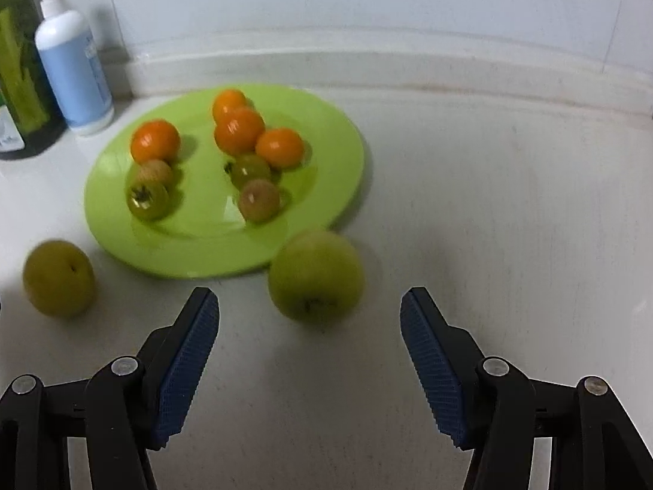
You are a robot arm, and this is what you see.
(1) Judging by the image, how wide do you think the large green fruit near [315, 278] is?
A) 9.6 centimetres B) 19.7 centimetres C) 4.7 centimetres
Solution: C
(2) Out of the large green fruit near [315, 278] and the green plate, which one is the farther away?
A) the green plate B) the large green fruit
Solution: A
